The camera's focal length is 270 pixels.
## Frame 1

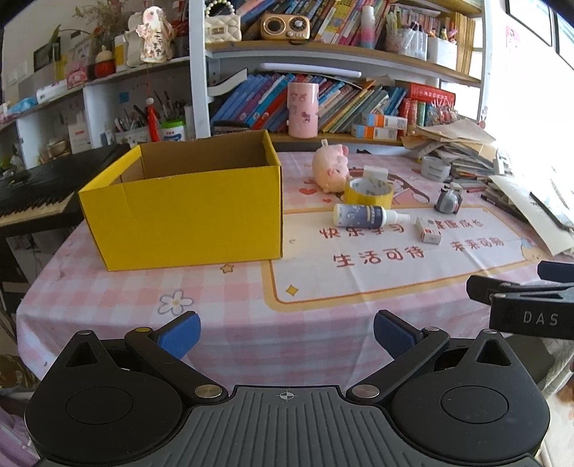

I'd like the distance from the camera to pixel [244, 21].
53.9 centimetres
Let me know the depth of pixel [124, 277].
29.0 centimetres
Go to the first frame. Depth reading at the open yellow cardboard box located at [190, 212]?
26.5 centimetres
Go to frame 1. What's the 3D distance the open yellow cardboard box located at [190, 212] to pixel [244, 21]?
65.4 centimetres
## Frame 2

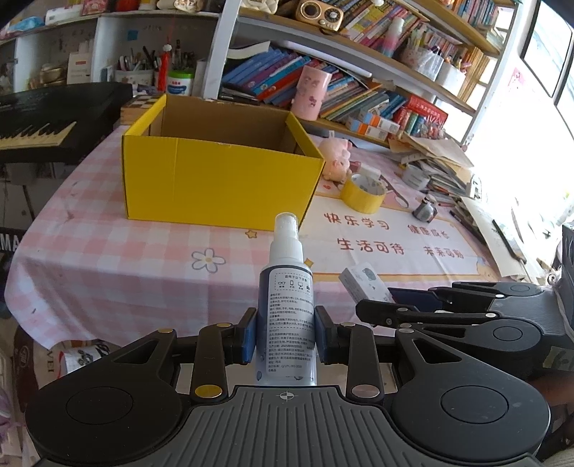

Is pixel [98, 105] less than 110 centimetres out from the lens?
yes
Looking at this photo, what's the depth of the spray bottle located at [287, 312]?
12.8 centimetres
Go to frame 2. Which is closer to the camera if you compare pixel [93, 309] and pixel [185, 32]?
pixel [93, 309]
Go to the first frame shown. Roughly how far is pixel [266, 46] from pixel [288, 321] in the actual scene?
66.9 centimetres
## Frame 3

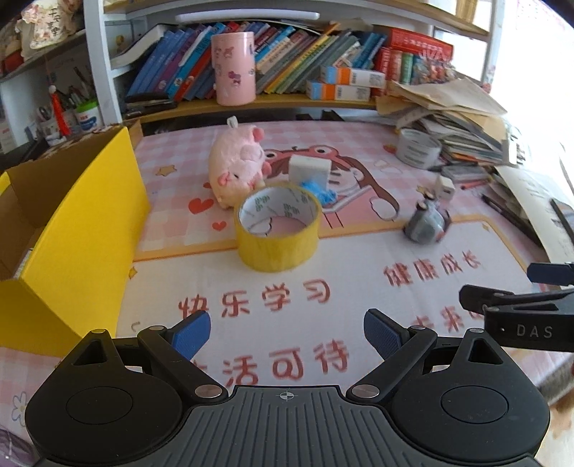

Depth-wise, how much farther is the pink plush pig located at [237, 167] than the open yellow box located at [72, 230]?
13.6 centimetres
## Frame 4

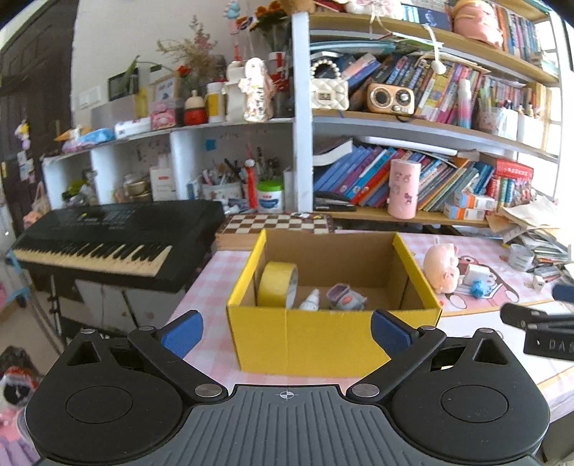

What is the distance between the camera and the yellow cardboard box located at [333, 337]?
27.1 centimetres
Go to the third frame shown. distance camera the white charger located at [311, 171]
31.1 centimetres
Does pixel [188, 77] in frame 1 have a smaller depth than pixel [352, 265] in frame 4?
no
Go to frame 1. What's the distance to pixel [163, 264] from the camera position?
30.1 centimetres
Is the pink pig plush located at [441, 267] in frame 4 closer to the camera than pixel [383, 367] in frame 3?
no
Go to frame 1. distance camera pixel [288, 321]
24.9 centimetres
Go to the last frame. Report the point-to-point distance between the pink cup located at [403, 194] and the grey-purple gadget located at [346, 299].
43.3 centimetres
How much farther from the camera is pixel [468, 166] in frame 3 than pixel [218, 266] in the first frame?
9.6 centimetres
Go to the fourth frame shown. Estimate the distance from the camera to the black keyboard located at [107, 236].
64.8 centimetres
